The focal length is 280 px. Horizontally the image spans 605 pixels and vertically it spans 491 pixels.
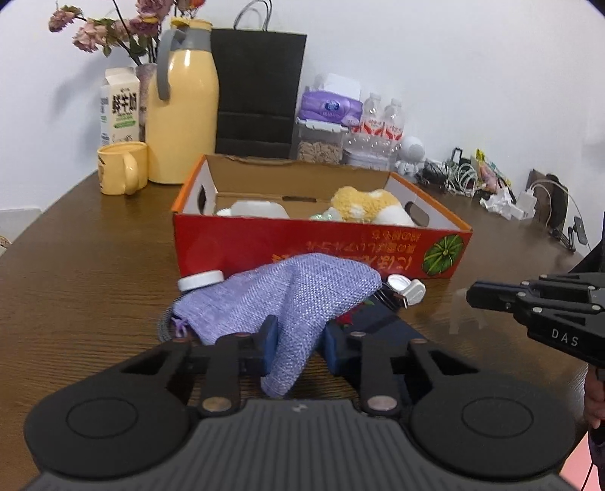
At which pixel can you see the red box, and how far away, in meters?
(317,244), 0.258 meters

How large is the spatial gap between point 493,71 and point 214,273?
1.06 metres

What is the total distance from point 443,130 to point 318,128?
18.59 inches

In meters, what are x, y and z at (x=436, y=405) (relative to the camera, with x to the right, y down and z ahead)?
(0.032, 0.037, 0.055)

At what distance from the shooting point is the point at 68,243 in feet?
0.89

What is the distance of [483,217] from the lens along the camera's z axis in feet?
2.01

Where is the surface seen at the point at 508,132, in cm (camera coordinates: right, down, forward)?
(78.9, -45.7, 78.4)

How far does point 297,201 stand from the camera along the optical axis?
1.528ft

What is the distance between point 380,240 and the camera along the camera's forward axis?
270 mm

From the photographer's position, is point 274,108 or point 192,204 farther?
point 274,108

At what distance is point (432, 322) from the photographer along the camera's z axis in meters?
0.26

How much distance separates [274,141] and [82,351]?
1.823 feet

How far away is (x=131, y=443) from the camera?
0.131 ft

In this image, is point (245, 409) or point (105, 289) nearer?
point (245, 409)

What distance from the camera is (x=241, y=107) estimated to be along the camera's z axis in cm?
54.8

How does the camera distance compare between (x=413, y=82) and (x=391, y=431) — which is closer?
(x=391, y=431)

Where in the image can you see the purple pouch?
(290, 298)

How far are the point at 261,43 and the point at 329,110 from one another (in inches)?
8.50

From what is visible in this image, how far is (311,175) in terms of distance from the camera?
1.488ft
